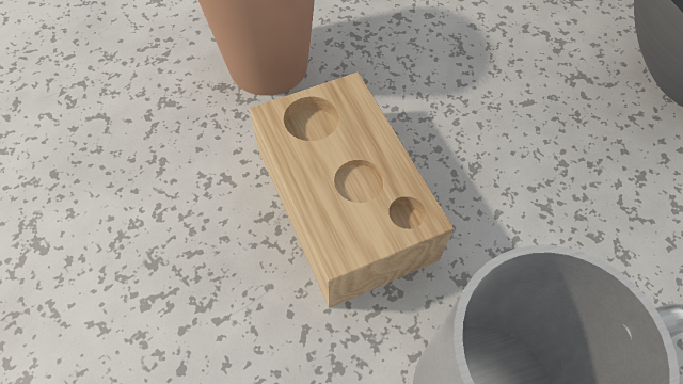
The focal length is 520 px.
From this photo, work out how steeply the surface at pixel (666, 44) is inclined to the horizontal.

73 deg

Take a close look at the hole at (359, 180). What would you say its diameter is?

27mm

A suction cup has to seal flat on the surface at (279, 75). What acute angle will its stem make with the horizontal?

7 deg

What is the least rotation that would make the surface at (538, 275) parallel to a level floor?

90 deg

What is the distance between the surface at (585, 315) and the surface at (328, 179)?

137mm

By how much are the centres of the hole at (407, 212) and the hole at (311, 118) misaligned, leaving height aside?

79mm

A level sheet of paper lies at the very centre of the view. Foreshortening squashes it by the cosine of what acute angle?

30 deg

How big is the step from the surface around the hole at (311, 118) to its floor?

11mm

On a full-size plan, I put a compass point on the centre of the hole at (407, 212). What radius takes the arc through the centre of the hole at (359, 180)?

31mm

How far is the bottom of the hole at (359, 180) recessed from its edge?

5mm

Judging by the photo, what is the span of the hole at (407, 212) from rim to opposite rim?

19mm

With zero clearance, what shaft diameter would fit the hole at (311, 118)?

32mm

